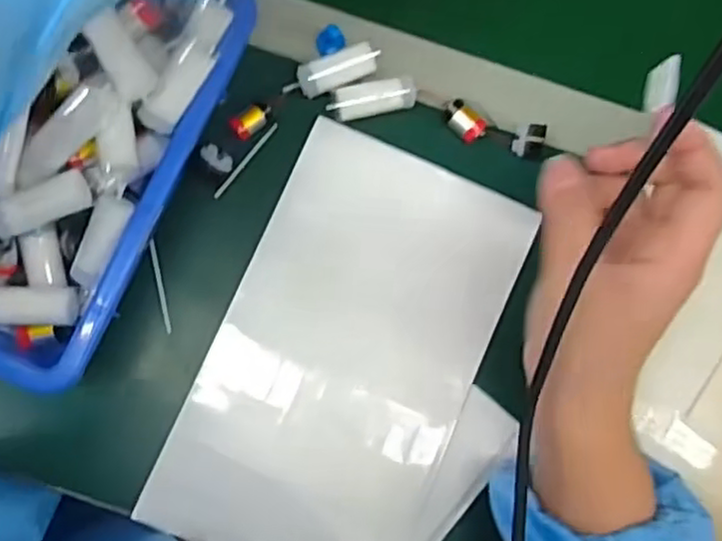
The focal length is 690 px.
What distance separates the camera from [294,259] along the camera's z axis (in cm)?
41.5

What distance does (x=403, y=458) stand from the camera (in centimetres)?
40.9

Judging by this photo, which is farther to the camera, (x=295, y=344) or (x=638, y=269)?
(x=295, y=344)

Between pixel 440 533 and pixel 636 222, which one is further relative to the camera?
pixel 440 533

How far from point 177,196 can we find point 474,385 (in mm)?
214

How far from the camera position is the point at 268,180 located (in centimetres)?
42.1

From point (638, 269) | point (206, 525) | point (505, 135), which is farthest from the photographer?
point (505, 135)

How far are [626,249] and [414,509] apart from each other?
0.195 meters

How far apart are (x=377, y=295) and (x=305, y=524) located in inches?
5.47

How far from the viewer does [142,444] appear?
1.313 ft

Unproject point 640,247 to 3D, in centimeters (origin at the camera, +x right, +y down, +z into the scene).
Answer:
(12.6, -1.1, 32.1)

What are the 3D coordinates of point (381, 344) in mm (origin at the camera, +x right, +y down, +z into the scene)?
(11, 44, 415)

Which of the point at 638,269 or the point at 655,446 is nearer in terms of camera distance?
the point at 638,269

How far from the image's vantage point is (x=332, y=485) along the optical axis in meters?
0.405

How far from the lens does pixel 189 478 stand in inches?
15.62

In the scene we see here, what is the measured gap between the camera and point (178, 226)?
420mm

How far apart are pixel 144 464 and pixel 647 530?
0.886 feet

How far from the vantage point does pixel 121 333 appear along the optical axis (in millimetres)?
411

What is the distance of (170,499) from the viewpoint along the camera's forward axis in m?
0.394

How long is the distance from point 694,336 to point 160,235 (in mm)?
330

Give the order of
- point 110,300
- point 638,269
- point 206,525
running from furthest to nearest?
point 206,525 → point 110,300 → point 638,269

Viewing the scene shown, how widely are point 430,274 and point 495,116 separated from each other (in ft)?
0.361

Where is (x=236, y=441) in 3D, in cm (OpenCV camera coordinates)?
(-7.4, 10.0, 40.2)
